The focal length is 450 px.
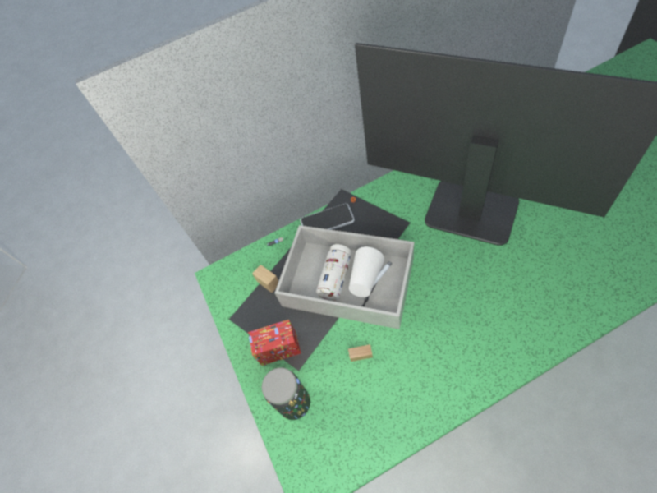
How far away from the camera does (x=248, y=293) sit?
1.175 metres

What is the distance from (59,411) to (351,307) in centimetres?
147.8

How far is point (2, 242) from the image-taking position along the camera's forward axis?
2352 millimetres

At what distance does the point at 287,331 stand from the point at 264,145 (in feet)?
2.263

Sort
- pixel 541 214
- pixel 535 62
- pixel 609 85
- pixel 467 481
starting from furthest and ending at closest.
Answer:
pixel 535 62
pixel 467 481
pixel 541 214
pixel 609 85

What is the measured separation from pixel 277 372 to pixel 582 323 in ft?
2.249

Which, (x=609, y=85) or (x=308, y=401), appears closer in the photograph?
(x=609, y=85)

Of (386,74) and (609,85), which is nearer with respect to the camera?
(609,85)

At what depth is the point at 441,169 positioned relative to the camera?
1115 mm

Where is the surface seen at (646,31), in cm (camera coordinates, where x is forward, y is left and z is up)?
(175.7, -124.7, 84.2)

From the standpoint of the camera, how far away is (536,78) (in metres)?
0.816

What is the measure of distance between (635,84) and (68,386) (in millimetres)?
2120

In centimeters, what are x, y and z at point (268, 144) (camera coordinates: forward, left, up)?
(145.7, 19.6, 33.2)

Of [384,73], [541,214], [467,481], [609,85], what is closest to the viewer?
[609,85]

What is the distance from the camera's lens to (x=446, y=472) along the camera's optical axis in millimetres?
1495

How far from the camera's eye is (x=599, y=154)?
2.927 ft

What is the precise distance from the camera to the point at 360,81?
99.1cm

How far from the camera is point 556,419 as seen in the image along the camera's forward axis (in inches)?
60.23

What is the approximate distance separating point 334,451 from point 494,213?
2.339 ft

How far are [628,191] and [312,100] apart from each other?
36.40 inches

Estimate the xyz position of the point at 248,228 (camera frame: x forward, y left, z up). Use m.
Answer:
(1.715, 0.306, 0.068)

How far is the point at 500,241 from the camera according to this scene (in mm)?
1136
